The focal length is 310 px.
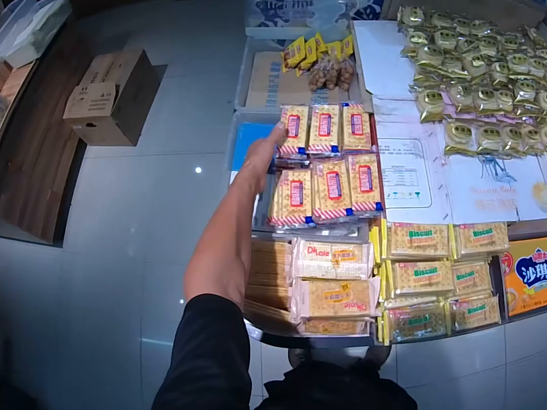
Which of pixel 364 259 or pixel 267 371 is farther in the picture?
pixel 267 371

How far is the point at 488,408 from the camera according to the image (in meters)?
0.98

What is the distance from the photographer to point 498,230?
1.500 feet

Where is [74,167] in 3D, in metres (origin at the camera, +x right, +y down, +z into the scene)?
(-1.197, -0.196, 1.576)

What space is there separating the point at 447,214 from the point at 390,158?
0.15 metres

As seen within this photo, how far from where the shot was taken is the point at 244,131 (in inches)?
28.14

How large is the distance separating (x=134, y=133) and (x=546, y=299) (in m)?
1.90

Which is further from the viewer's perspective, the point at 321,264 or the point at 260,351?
the point at 260,351

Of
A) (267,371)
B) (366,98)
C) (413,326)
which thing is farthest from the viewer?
(267,371)

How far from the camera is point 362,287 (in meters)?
0.49

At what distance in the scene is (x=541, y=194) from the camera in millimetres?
484

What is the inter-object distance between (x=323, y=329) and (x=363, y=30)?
695 millimetres

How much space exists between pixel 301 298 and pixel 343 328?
0.453 ft

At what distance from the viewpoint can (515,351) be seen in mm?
1061

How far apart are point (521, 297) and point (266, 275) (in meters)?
0.56

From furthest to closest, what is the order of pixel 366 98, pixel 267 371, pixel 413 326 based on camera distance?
pixel 267 371 → pixel 366 98 → pixel 413 326

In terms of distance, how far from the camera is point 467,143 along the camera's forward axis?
1.704 ft

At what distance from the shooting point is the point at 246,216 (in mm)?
466

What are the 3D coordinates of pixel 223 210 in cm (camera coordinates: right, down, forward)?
(-7.4, 0.9, 45.4)

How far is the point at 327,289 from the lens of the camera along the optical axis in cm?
49.1

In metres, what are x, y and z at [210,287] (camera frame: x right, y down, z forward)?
(-0.078, 0.099, 0.365)

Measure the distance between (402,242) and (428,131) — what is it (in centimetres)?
24.1
